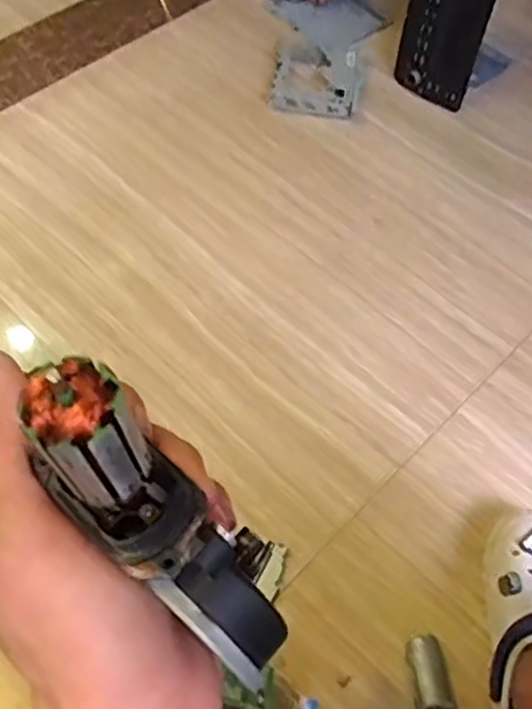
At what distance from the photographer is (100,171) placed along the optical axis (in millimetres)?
993

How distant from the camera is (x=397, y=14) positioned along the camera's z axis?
1148mm

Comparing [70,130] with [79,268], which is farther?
[70,130]

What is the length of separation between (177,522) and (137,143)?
90.5 centimetres

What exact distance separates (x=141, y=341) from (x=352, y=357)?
25.6cm

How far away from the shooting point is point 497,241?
953mm

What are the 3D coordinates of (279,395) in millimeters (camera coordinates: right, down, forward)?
(16, 48, 834)

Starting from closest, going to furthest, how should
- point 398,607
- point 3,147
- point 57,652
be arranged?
point 57,652, point 398,607, point 3,147

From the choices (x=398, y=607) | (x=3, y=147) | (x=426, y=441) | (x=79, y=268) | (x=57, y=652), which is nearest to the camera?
(x=57, y=652)

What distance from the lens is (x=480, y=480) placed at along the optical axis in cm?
79.2

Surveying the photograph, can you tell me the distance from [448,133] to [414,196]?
143 millimetres

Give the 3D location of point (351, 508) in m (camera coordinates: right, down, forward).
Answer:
(0.092, 0.165, 0.768)

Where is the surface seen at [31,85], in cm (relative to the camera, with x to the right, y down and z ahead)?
(-35.4, -40.7, 108.4)

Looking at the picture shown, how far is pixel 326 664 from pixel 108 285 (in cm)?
51.1

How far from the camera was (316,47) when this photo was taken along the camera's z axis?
110.6 cm

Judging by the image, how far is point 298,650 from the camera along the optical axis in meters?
0.675

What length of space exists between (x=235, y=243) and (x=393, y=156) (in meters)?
0.273

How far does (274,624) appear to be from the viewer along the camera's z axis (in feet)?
0.689

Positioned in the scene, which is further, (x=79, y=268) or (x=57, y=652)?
(x=79, y=268)

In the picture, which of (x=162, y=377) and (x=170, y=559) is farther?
(x=162, y=377)

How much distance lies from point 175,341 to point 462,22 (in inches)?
23.01

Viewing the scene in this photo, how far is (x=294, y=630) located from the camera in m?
0.684

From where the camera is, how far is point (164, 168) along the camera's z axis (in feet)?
3.237
